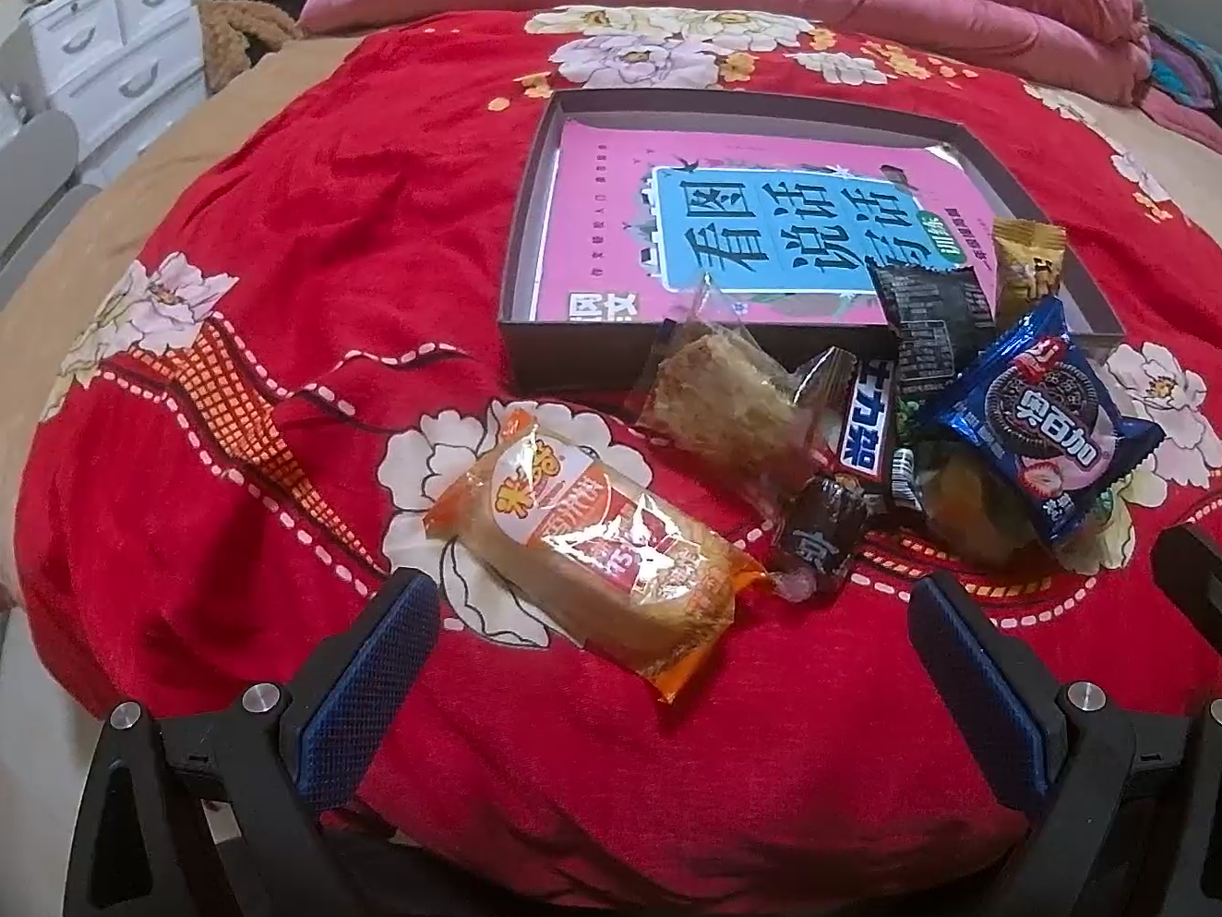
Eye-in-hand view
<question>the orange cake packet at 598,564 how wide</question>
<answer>4.9 centimetres</answer>
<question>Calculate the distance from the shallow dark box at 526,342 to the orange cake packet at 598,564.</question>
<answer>I'd say 9.0 centimetres.</answer>
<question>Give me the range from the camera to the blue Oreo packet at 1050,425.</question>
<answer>It's 16.3 centimetres away.</answer>
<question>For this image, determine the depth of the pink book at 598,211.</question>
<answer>Around 29.1 centimetres.</answer>
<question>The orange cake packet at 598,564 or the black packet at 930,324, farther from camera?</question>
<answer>The black packet is more distant.</answer>
